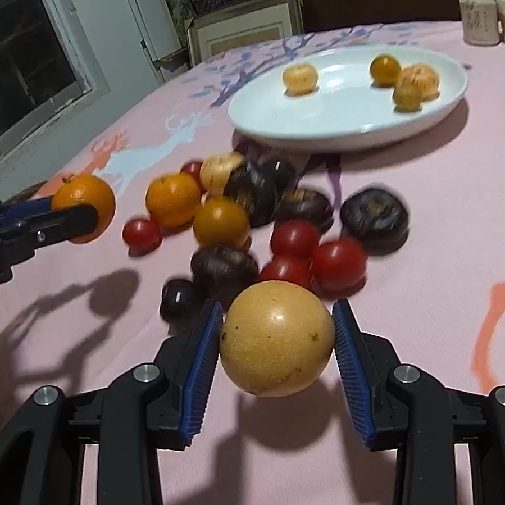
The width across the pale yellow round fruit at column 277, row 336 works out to 4 cm.
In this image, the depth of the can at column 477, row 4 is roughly 40 cm.
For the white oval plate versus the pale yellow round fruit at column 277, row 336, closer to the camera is the pale yellow round fruit.
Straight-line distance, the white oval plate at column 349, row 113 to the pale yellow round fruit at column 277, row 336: 29 cm.
